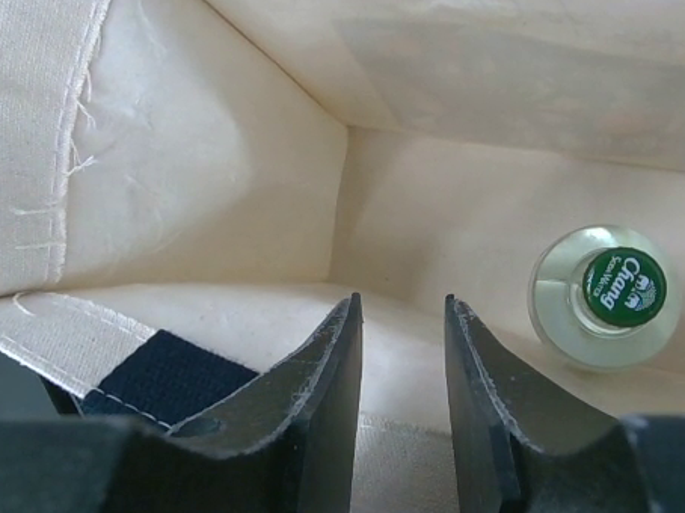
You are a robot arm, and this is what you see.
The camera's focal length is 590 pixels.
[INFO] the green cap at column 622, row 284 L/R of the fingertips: right
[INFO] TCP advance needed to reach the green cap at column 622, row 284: 0.034 metres
